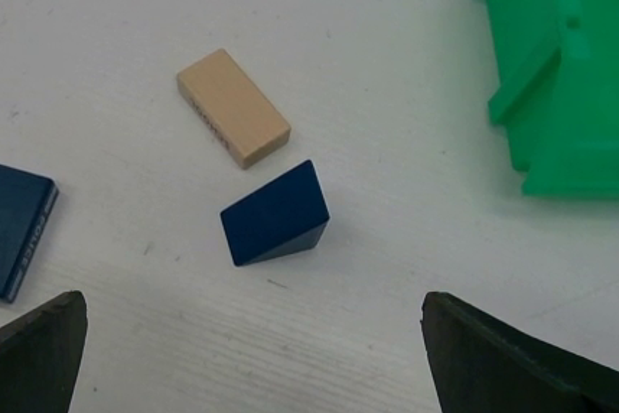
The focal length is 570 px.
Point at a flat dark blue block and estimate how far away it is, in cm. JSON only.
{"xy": [2, 233], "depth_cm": 24.9}
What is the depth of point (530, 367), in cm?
9.2
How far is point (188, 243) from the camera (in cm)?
26.7
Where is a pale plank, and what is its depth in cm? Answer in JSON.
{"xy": [233, 107], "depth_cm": 27.9}
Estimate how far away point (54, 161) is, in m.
0.276
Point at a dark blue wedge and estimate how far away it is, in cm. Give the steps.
Location: (274, 214)
Opposite edges: (264, 184), (286, 254)
Size in pixels = √((286 − 264)² + (254 − 184)²) = 73 px
Real size ≈ 3.3 cm
Depth = focal length × real size ÷ size in pixels = 570 × 3.3 ÷ 73 = 25.8 cm
